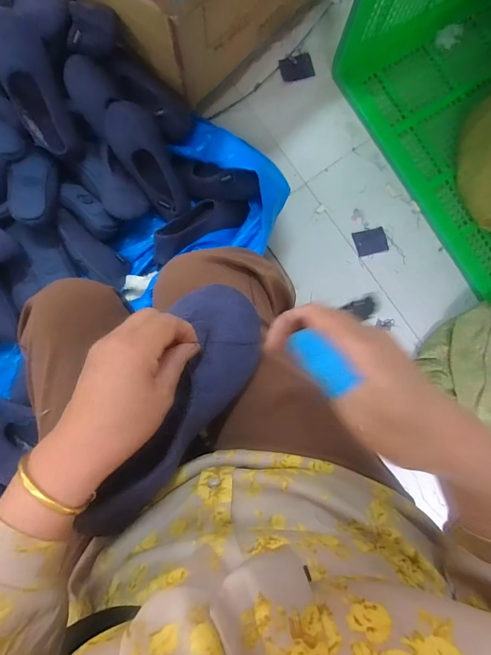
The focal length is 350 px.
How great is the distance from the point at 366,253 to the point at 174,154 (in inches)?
19.83

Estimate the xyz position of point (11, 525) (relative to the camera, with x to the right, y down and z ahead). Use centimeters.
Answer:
(-14.1, 12.0, 21.1)

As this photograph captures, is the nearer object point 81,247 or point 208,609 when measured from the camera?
point 208,609

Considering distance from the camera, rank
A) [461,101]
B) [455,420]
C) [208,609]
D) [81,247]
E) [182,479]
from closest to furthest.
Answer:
1. [208,609]
2. [455,420]
3. [182,479]
4. [81,247]
5. [461,101]

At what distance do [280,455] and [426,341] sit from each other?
0.677 m

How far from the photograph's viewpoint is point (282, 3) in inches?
30.58

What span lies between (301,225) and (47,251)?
1.912ft

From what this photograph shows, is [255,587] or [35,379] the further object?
[35,379]

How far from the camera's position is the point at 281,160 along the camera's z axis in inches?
34.05

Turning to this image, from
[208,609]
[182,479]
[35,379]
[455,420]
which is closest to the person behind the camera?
[208,609]

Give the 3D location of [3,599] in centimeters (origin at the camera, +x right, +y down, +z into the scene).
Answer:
(-13.7, 15.4, 19.7)

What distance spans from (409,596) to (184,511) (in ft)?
0.568

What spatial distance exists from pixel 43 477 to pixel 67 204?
70.3 cm

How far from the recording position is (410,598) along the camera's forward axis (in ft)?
0.620

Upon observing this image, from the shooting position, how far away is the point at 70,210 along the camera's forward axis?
2.506ft

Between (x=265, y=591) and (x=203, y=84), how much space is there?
92.1cm

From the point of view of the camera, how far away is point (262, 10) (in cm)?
73.5

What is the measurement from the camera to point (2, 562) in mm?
203

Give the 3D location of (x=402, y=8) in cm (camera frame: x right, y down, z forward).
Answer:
(35.7, -72.5, 79.3)

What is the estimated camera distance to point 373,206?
86.8cm

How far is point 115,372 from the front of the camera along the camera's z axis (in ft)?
0.767

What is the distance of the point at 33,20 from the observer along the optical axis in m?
0.628
